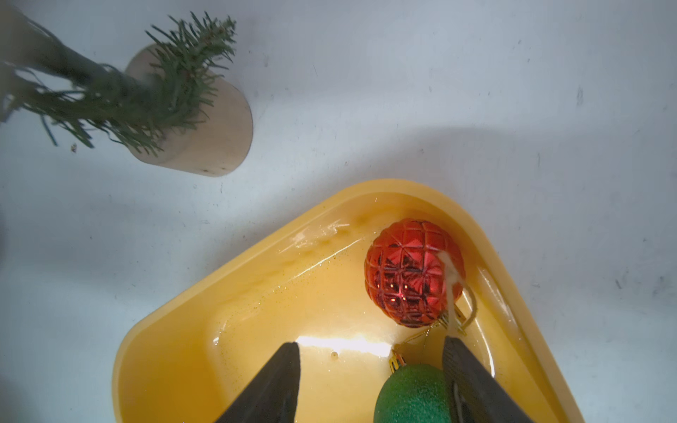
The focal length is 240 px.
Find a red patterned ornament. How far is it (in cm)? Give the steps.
Position in the image: (413, 272)
Edge pixels: (388, 316), (435, 224)
Size in the image = sqrt((435 - 388)**2 + (316 - 224)**2) = 103 px
Actual size ~ 5.2 cm
Depth = focal length * actual size / size in the image = 240 * 5.2 / 103 = 12.1 cm
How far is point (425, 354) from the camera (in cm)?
15.8
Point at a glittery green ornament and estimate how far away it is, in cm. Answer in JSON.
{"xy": [413, 395], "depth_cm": 12.8}
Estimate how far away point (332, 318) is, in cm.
17.4
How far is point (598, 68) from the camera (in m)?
0.144
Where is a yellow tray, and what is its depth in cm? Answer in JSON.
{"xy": [184, 330], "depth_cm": 17.1}
